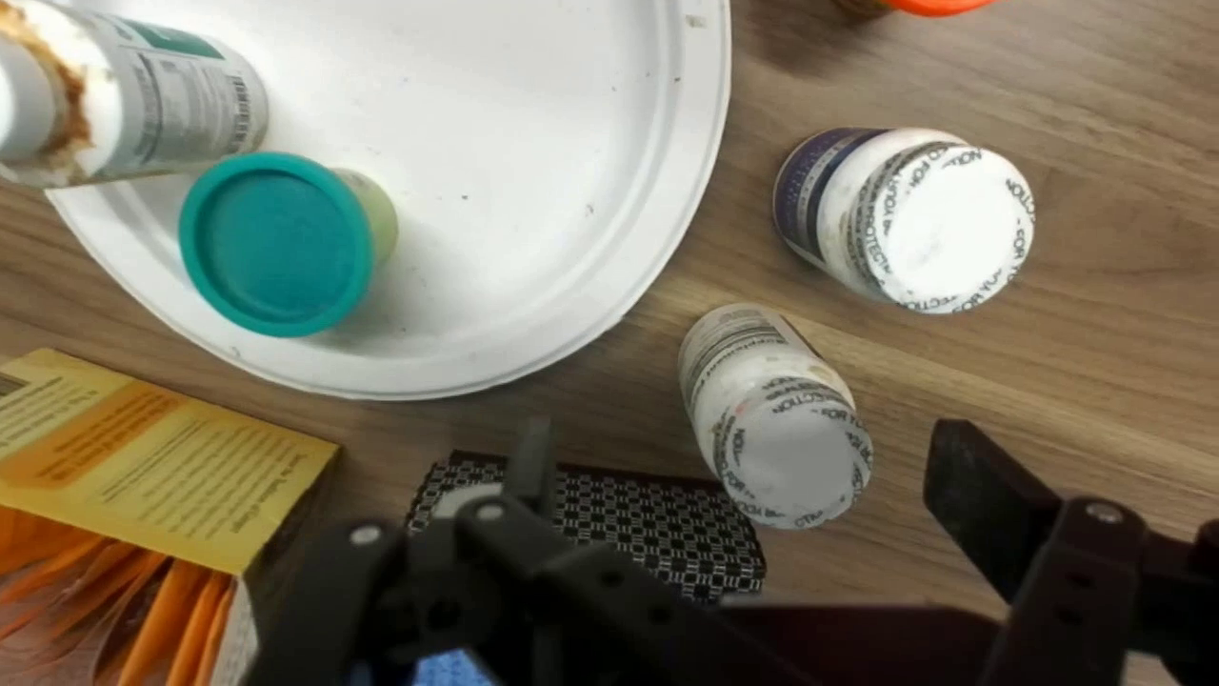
Q: need width of the white bottle
In centimetres, please.
A: Roughly 4.3 cm.
Q: Please tell me the depth of the white bottle as seen from the camera. In centimetres, please.
A: Roughly 17.5 cm.
